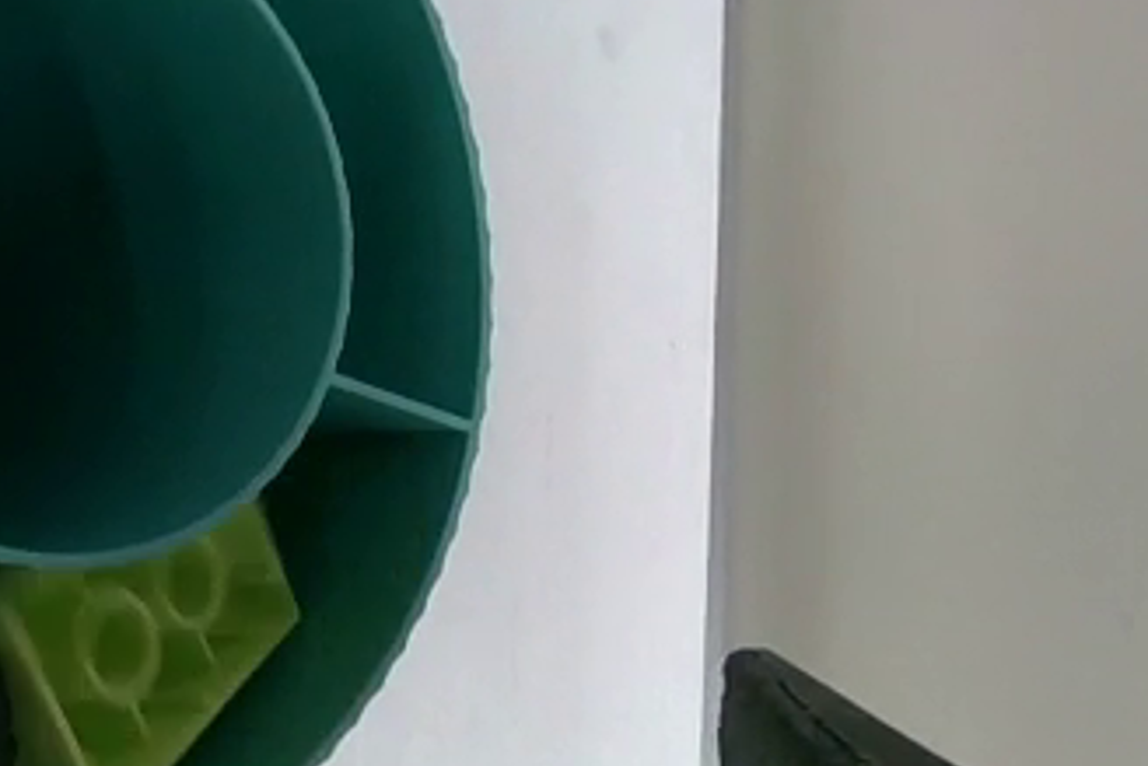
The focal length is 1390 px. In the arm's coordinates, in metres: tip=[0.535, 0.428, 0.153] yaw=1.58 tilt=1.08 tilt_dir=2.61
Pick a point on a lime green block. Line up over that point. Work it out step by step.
Lime green block: pixel (120, 659)
Spot straight below the gripper: (205, 668)
Gap right in the image ≈ -0.013 m
Gap up in the image ≈ 0.002 m
Image right, in the arm's axes = (cos(yaw), sin(yaw)) = (cos(1.58), sin(1.58)) = (-0.009, 1.000)
Image up, in the arm's axes = (-sin(yaw), cos(yaw)) = (-1.000, -0.009)
Move = gap right × image right + gap up × image up = -0.013 × (-0.009, 1.000) + 0.002 × (-1.000, -0.009) = (-0.002, -0.013) m
Goal = tip + move = (0.535, 0.428) + (-0.002, -0.013) = (0.533, 0.415) m
Distance to move = √((-0.002)² + (-0.013)²) = 0.013 m
Lined up before moving (within 0.02 m)? 0.013 < 0.02, so yes
